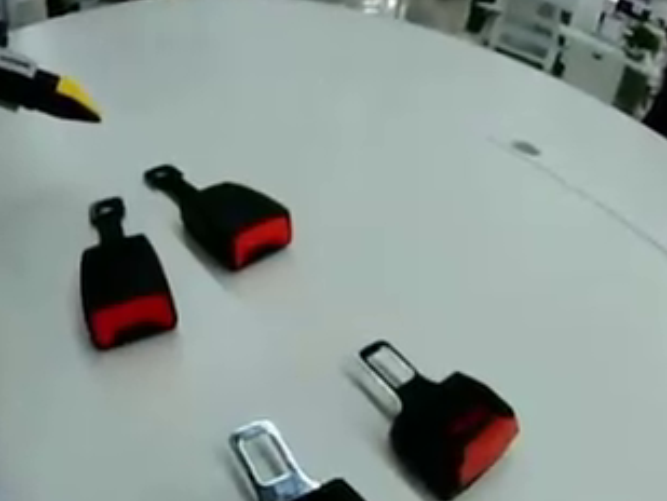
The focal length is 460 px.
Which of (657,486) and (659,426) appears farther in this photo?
(659,426)

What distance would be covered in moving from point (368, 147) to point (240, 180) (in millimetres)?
149

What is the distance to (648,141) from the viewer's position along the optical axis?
2.500 ft

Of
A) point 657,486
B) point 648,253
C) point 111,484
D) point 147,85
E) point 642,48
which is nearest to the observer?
point 111,484

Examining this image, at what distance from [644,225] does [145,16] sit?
129.1 centimetres

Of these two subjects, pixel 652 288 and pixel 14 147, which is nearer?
pixel 652 288

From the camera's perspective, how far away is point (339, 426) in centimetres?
21.5

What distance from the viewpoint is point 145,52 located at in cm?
76.1

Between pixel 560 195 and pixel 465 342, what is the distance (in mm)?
279

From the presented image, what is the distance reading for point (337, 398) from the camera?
0.748 ft

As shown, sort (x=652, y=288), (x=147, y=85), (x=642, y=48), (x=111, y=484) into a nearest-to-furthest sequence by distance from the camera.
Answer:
(x=111, y=484), (x=652, y=288), (x=147, y=85), (x=642, y=48)

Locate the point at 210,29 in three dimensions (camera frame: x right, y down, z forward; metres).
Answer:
(-0.269, -0.517, 0.942)

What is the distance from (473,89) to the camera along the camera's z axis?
735 mm

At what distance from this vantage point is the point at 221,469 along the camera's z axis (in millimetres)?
188

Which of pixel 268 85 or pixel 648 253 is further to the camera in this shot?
pixel 268 85

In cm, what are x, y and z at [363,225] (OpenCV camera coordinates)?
(2.3, -1.9, 35.4)

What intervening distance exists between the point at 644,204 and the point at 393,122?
0.344m

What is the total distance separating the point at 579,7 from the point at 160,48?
4749 mm

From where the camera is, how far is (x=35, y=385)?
0.672 ft

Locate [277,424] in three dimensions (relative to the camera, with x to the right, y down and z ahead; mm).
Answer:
(-27, 85, 212)

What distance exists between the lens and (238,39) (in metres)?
0.850

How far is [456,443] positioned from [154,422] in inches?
5.69

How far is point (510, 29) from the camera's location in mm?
3089
